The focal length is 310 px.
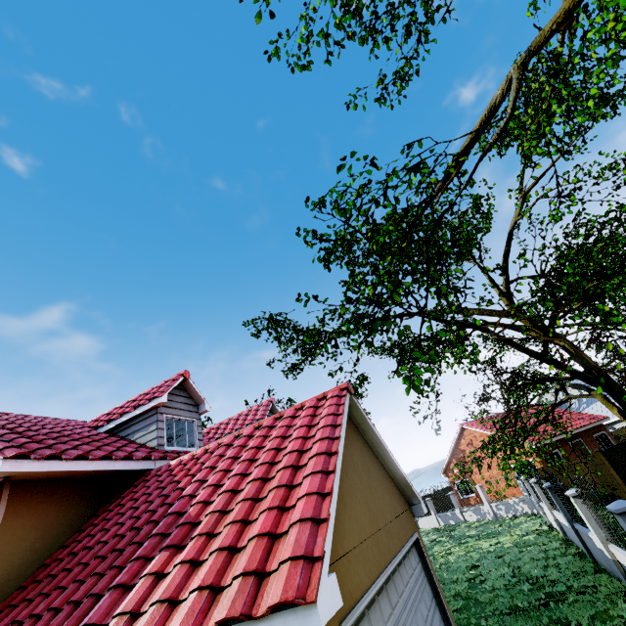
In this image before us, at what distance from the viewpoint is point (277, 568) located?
2996mm

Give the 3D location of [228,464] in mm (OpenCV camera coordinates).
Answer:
(-1581, 2823, 5848)

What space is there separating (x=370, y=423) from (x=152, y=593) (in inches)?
187

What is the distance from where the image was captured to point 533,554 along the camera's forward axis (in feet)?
42.6

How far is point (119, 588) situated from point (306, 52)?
33.7ft

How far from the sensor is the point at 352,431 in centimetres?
662

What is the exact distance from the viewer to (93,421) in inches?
463

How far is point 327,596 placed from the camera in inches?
106

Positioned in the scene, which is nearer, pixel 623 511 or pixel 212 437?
pixel 623 511

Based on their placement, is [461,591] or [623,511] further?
[461,591]

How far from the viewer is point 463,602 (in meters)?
10.9

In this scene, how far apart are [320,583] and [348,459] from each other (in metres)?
3.01

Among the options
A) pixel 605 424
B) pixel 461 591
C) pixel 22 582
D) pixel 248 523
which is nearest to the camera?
pixel 248 523

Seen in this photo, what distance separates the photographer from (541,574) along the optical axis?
10.9m

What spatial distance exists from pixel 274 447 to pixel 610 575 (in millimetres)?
12812

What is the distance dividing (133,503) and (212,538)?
368 centimetres

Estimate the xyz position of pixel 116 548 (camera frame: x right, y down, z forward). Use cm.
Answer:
(-307, 368, 490)

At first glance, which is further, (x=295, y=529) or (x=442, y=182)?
(x=442, y=182)

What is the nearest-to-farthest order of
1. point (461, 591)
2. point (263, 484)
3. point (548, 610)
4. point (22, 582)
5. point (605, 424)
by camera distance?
point (263, 484) → point (22, 582) → point (548, 610) → point (461, 591) → point (605, 424)

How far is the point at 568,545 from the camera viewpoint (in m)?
13.6

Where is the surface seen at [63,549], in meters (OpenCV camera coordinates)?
(-4.86, 4.60, 6.09)

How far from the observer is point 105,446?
26.6 ft

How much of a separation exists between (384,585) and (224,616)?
10.6 ft
